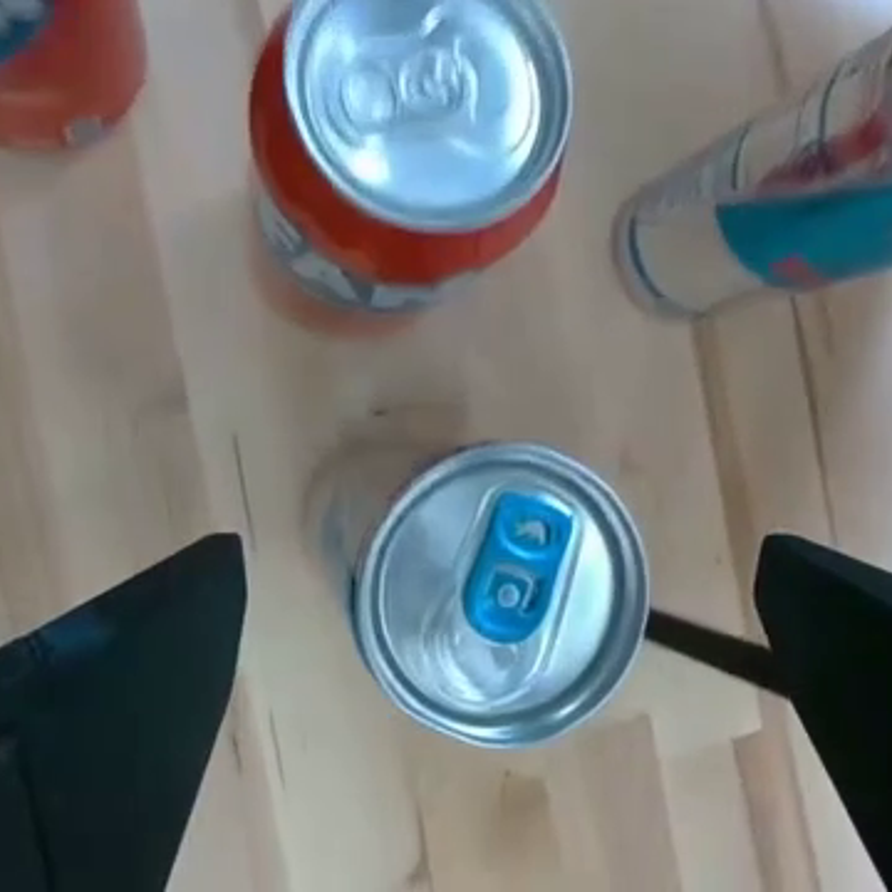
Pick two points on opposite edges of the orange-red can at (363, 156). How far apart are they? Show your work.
Real size: about 5.9 cm
Endpoints: (253, 156), (563, 156)
Size in the image = 563 - 253 = 310 px
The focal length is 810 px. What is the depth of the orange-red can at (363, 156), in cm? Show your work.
Distance from the camera = focal length * real size / size in the image = 810 * 5.9 / 310 = 15.4 cm
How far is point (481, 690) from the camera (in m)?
0.137
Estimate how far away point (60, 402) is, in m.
0.242
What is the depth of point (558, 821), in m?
0.278
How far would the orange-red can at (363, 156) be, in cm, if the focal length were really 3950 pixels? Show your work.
Distance from the camera = focal length * real size / size in the image = 3950 * 5.9 / 310 = 75.2 cm
